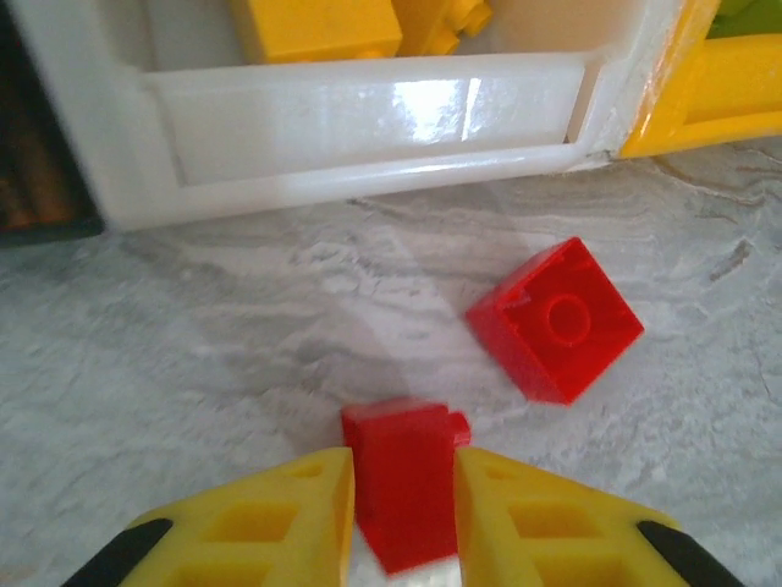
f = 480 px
(1) how should u move the fingers to reach the red lego at [397, 477] (side, height, depth)
[mm] A rough figure will do.
Solution: Shift 1 mm left, 3 mm down and 3 mm forward.
(2) What advance is still needed to bring the fingertips level with the white bin at [367, 116]? [mm] A rough figure will do.
Solution: Around 34 mm forward.
(3) In the eye-in-hand camera, how far vertically is the white bin at [367, 116] from the gripper's approach line? [mm] A rough figure will do.
Solution: That's 62 mm up, gripper frame.
(4) distance left right from fingers to the white bin at [367, 116]? [mm] A rough figure will do.
Solution: For the white bin at [367, 116]: 8 mm left.
